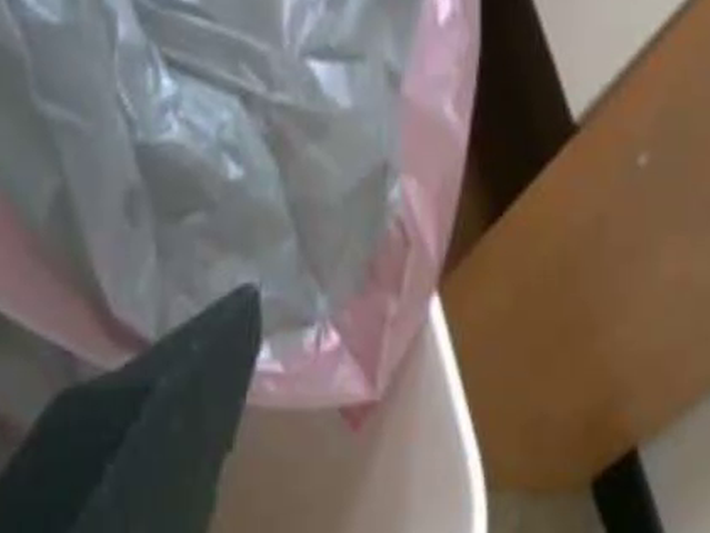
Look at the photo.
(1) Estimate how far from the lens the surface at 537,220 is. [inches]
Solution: The camera is separated from the surface at 537,220 by 15.7 inches.
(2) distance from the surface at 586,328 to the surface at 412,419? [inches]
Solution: The direct distance between the surface at 586,328 and the surface at 412,419 works out to 10.1 inches.
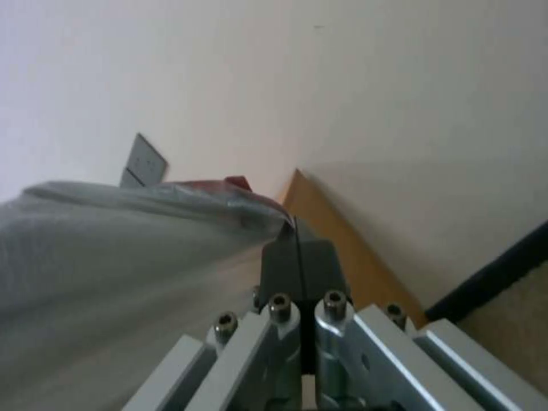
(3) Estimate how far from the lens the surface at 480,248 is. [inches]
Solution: The camera is separated from the surface at 480,248 by 21.8 inches.
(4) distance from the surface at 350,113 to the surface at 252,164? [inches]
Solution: The direct distance between the surface at 350,113 and the surface at 252,164 works out to 8.6 inches.
